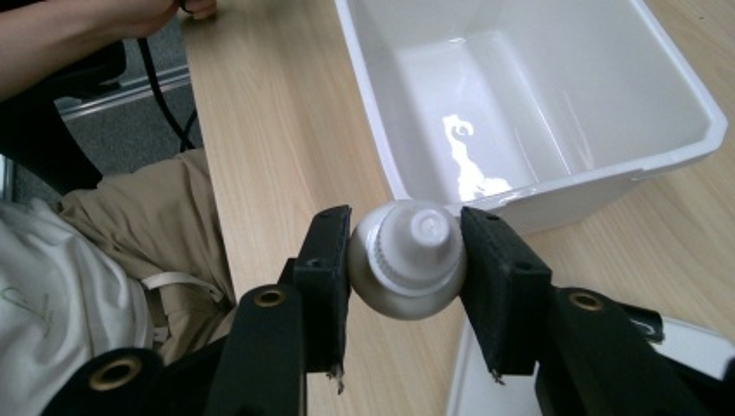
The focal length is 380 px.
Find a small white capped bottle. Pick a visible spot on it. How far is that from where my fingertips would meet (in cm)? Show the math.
Where the fingertips would meet: pixel (396, 229), depth ≈ 11.2 cm
Small white capped bottle: pixel (406, 257), depth ≈ 8.3 cm
Ahead = object depth - fingertip depth = 8.3 - 11.2 = -2.9 cm
Right of the fingertips ≈ 0.0 cm
Down from the fingertips ≈ 0.4 cm
Straight-line distance = sqrt(ahead^2 + right^2 + down^2) = sqrt((-2.9)^2 + 0.0^2 + 0.4^2) = 2.9 cm
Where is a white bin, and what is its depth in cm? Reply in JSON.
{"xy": [685, 85], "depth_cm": 20.7}
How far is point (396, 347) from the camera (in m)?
0.287
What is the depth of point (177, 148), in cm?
113.5
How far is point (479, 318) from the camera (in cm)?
8.6
